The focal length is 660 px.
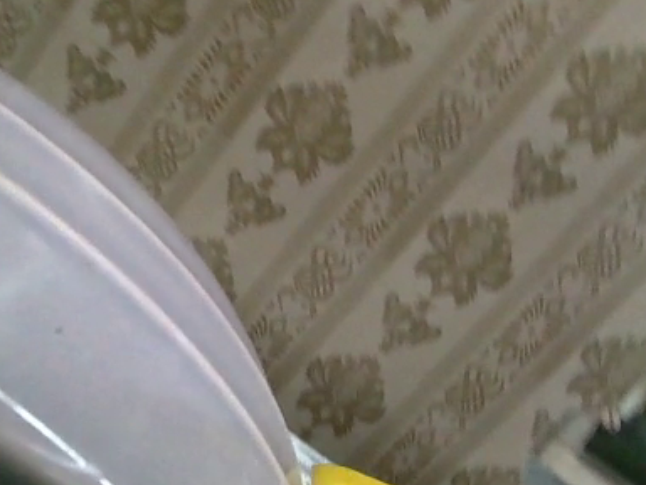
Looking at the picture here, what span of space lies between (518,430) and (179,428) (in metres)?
0.47

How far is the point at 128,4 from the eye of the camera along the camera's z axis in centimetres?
43.2

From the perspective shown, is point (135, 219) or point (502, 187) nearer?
point (135, 219)

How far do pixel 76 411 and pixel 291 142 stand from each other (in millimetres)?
407

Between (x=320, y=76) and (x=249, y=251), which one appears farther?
(x=249, y=251)

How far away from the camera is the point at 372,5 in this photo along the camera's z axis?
427mm

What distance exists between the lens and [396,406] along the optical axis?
1.610 feet

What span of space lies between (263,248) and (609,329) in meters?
0.25

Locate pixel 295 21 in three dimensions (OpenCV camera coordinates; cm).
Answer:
(-1.9, -14.4, 43.0)

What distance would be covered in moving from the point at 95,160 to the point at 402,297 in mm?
410

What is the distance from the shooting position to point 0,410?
46 mm

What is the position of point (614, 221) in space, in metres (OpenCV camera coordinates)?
(0.193, -0.014, 0.454)

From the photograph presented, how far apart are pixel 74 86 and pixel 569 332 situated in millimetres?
386

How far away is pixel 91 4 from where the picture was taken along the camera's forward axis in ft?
1.42

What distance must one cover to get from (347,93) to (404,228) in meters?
0.10

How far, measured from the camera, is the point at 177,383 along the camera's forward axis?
0.202ft

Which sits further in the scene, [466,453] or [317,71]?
[466,453]

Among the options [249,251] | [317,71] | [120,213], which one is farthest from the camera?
[249,251]

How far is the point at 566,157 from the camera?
0.45 meters

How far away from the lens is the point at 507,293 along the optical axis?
46.7 centimetres

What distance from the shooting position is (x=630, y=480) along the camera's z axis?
0.629 feet

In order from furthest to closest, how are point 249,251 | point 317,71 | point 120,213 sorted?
point 249,251, point 317,71, point 120,213

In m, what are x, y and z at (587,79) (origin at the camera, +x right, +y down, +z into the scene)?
(0.167, -0.103, 0.434)
